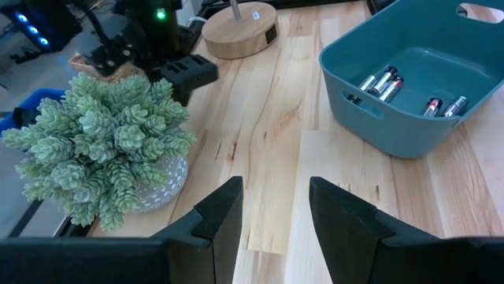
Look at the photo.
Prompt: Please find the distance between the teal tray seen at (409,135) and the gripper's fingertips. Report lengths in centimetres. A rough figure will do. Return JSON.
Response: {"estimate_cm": 17}

